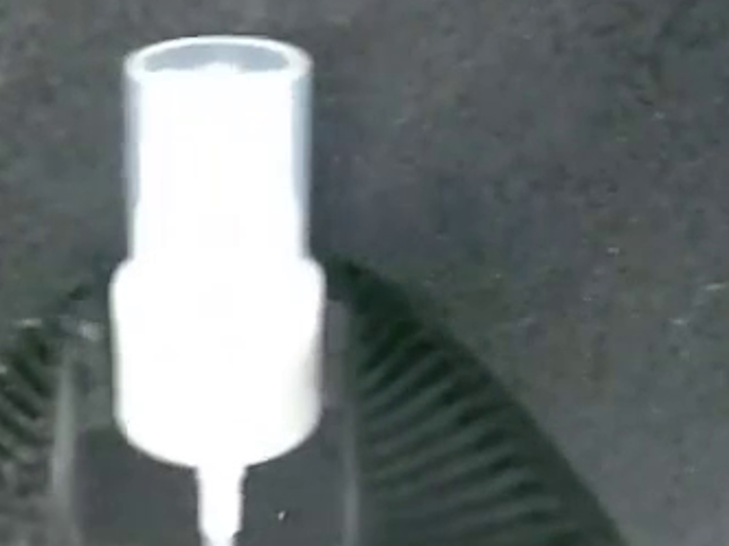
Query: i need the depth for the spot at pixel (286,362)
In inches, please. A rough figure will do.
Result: 4
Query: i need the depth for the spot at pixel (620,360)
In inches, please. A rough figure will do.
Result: 6
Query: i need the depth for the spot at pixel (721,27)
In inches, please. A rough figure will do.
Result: 5
